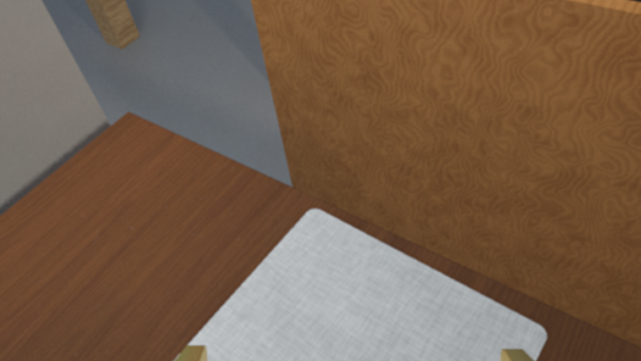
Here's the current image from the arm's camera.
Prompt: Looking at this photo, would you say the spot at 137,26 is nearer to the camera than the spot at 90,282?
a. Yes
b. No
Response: b. No

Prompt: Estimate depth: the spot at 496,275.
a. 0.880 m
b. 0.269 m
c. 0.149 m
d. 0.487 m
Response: a. 0.880 m

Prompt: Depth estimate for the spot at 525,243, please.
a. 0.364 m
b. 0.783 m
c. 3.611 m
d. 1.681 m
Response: b. 0.783 m

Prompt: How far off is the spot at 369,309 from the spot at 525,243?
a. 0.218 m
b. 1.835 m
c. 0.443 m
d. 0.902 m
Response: c. 0.443 m

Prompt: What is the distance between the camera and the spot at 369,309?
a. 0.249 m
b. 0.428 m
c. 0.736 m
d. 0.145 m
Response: b. 0.428 m

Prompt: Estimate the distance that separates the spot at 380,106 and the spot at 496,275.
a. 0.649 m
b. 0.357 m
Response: b. 0.357 m

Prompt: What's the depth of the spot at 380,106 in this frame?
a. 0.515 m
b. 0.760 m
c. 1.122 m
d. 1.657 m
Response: b. 0.760 m

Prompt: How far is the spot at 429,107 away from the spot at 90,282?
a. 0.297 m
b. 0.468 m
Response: b. 0.468 m

